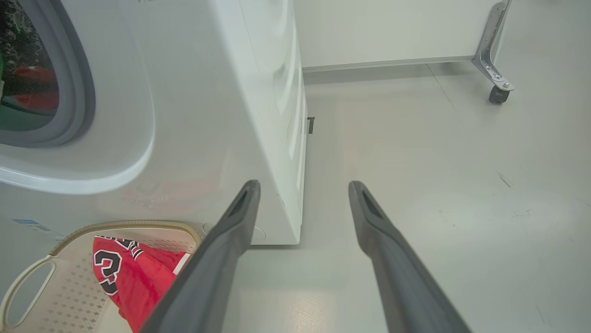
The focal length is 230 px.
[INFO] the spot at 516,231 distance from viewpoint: 41.0 cm
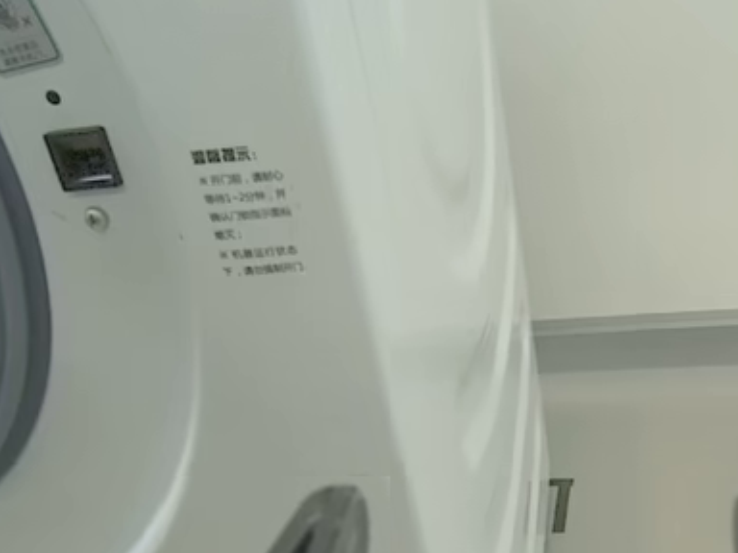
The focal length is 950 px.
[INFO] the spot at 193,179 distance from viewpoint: 32.7 cm
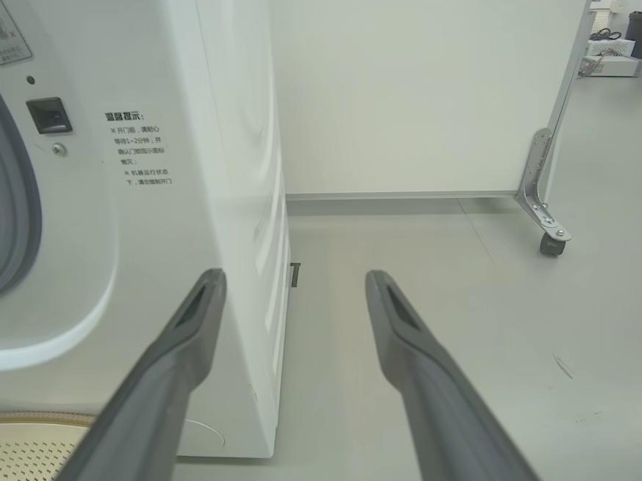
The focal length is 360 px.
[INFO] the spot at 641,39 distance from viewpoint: 238.5 cm
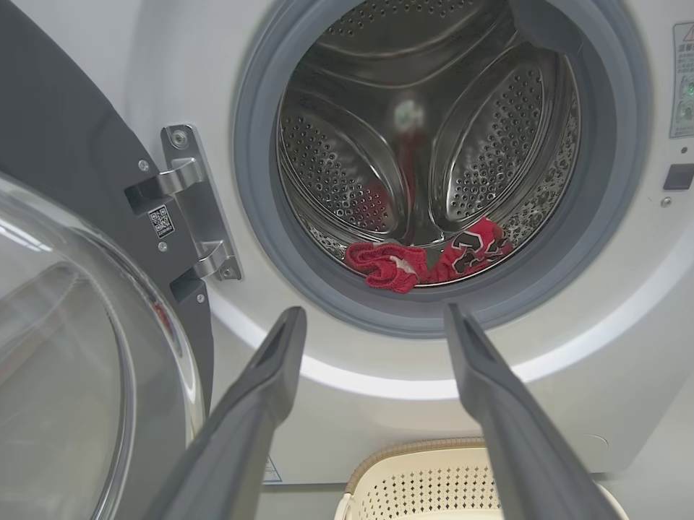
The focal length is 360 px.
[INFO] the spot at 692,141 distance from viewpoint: 23.0 cm
